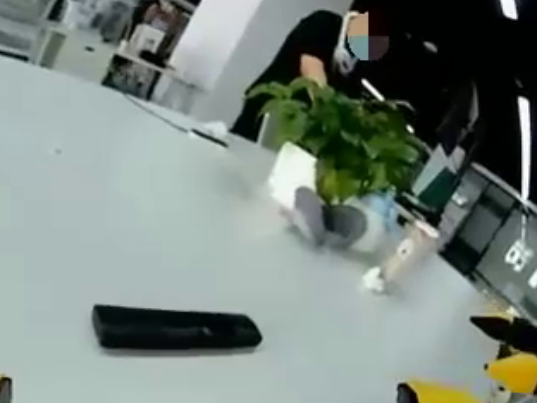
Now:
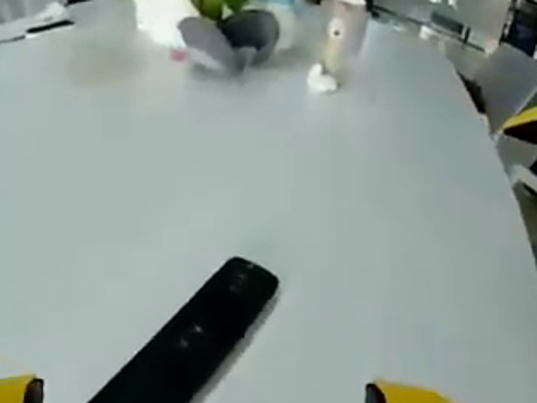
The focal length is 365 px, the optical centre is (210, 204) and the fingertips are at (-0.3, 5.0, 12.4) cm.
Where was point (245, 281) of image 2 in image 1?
[245, 332]
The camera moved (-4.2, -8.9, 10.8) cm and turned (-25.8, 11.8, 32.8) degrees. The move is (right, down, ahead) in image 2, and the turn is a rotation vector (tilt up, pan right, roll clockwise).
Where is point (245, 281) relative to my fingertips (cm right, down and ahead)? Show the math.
Match in image 1: (245, 332)
Lens distortion: small
With the camera's turn undone = (245, 332) rotated by (25.8, -11.8, -32.8) degrees = (188, 154)
Shift in y = 154 − 281 = -127 px
Pixels from centre = 154 − 204 = -50 px
Depth = (focal length × move down − pixels from centre × move ahead) ÷ shift = (365 × (-8.9) − (-50) × 10.8) ÷ (-127) = (-3248.5 − (-540)) ÷ (-127) = -2708.5 ÷ (-127) = 21.3 cm
Right of the camera = (x − centre x) × depth ÷ focal length = (245 − 210) × 21.3 ÷ 365 = 2.0 cm
Down from the camera = (y − centre y) × depth ÷ focal length = (281 − 204) × 21.3 ÷ 365 = 4.5 cm
From the fingertips = (right, down, depth) − fingertips = (2.0, 4.5, 21.3) − (-0.3, 5.0, 12.4) = (2.3, -0.5, 8.9) cm
Between the fingers? no
